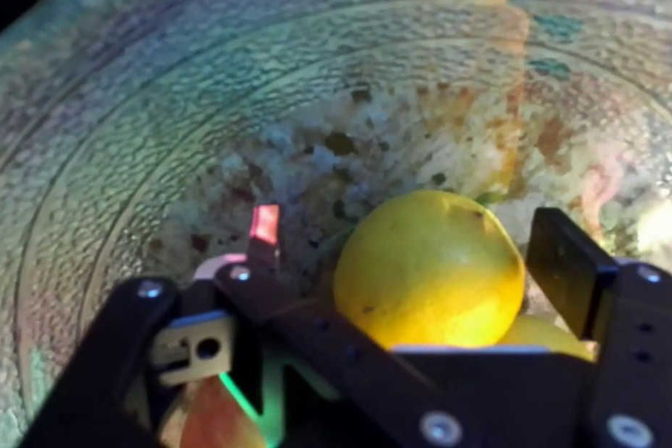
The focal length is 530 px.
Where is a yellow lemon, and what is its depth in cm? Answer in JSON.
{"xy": [430, 268], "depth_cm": 15.4}
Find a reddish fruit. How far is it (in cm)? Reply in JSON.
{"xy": [225, 416], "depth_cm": 16.1}
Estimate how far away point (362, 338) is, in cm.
9.0
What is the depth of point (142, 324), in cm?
9.9
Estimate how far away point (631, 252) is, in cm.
20.8
